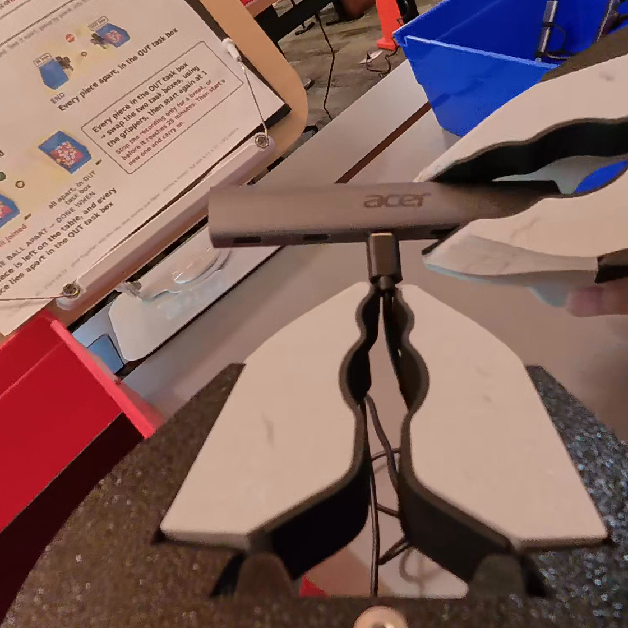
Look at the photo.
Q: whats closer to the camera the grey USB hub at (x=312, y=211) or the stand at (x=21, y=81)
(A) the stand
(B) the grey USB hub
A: (B) the grey USB hub
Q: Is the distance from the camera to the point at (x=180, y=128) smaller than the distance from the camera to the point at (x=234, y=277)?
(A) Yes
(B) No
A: (A) Yes
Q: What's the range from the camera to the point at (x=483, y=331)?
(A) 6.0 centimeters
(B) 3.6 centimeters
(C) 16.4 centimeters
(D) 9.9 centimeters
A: (D) 9.9 centimeters
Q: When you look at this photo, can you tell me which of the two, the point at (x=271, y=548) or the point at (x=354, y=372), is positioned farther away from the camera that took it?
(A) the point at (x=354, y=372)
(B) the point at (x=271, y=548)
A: (A) the point at (x=354, y=372)
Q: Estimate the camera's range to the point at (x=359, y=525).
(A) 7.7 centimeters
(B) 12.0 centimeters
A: (A) 7.7 centimeters
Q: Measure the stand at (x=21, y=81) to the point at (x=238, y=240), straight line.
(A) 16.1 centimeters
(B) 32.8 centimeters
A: (B) 32.8 centimeters
